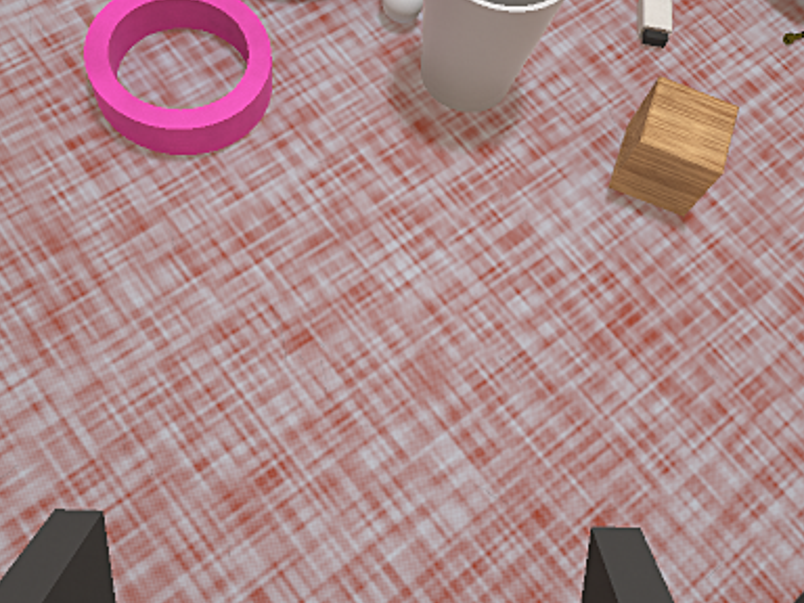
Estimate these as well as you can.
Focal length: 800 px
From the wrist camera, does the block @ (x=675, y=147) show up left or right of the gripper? Going by the photo, right.
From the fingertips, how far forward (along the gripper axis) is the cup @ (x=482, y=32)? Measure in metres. Roughly 0.319 metres ahead of the tips.
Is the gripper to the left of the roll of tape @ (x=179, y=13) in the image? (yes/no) no
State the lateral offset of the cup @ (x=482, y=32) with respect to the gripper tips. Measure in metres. Estimate: 0.046 metres to the right.
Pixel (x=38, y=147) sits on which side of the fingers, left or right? From what I can see, left.
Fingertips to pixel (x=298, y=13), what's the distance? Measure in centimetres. 42.8 centimetres away.
